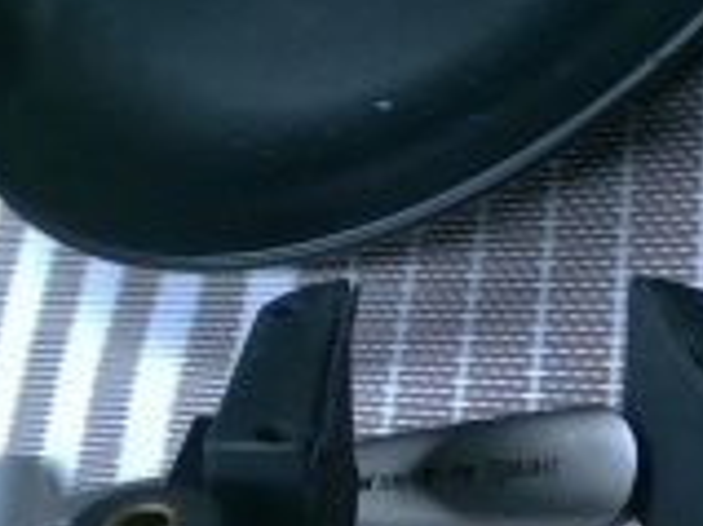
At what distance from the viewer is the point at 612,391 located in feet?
0.480

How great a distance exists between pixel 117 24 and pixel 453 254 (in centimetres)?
10.3

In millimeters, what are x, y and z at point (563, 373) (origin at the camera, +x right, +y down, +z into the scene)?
(34, 18, 151)

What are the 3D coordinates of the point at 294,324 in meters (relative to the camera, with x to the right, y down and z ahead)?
(-0.005, 0.006, 0.094)

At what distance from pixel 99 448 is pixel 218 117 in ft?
0.232

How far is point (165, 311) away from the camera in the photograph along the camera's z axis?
7.84 inches

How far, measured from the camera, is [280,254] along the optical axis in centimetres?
15.0

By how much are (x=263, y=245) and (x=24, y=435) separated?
0.281 feet

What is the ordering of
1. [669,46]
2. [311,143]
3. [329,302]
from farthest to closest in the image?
[311,143]
[669,46]
[329,302]

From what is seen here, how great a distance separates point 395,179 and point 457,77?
1.05 inches

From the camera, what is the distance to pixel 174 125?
20.2 centimetres

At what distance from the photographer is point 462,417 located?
6.17 inches

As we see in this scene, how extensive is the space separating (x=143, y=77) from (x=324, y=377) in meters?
0.143

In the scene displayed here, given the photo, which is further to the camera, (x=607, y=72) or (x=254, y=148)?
(x=254, y=148)

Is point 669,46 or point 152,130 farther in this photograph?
point 152,130

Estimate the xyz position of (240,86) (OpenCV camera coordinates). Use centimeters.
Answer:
(-2.2, -3.6, 19.9)

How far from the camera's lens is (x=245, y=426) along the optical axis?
7.7 cm

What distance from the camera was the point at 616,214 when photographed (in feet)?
0.513

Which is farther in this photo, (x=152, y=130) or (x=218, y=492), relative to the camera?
(x=152, y=130)

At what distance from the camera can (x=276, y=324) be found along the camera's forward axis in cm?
9.4

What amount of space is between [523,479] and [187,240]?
84 mm

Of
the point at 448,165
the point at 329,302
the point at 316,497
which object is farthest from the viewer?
the point at 448,165

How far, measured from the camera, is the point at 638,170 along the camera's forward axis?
0.157 m
